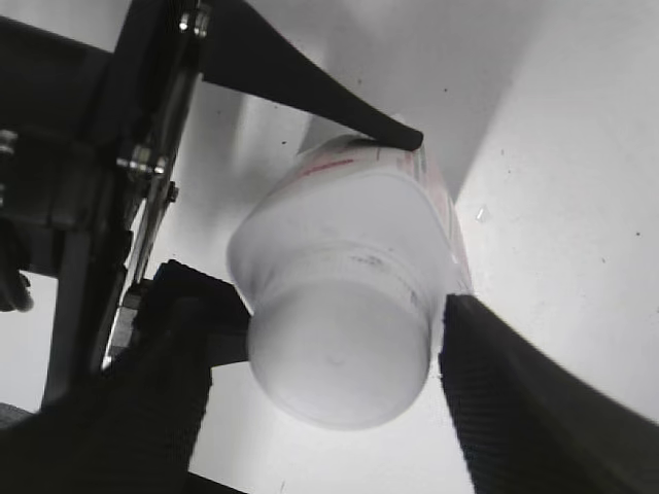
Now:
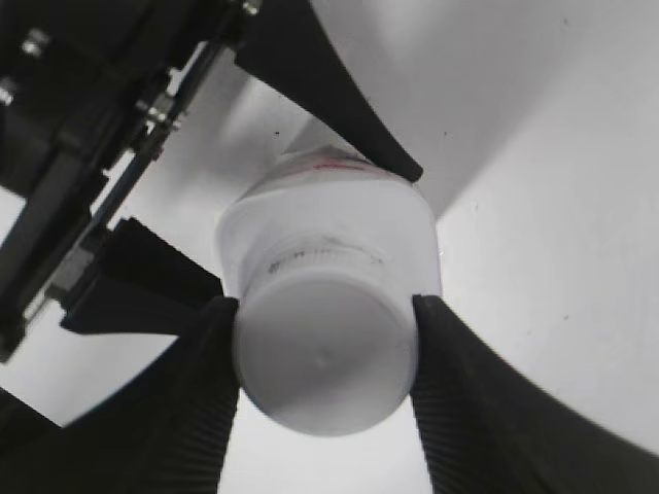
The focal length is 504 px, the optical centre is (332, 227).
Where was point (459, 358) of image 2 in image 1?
on the gripper
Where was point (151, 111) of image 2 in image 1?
[132, 165]
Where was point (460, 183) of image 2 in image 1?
[477, 135]
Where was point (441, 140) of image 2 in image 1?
[443, 97]
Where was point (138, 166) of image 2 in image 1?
[150, 215]
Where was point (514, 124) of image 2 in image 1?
[515, 56]
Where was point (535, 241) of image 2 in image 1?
[576, 170]
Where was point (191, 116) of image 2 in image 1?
[200, 150]
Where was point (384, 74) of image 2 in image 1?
[366, 50]
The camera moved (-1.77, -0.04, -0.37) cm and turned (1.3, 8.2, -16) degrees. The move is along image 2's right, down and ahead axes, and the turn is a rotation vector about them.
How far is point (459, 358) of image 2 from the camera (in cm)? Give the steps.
In image 1: it moves with the camera, so can't triangulate
Depth: about 8.8 cm
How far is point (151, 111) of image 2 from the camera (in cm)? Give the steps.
In image 1: (132, 165)
Lens distortion: small
Corrected for the turn = (132, 165) rotated by (-1.3, -8.2, 16) degrees = (71, 106)
Shift in x = 71 - 151 = -80 px
Pixels from centre = 71 - 332 = -261 px
Depth = (focal length * move right - pixels from centre * move ahead) / shift = (504 * (-1.77) - (-261) * (-0.37)) / (-80) = (-892.08 - 96.57) / (-80) = -988.65 / (-80) = 12.4 cm
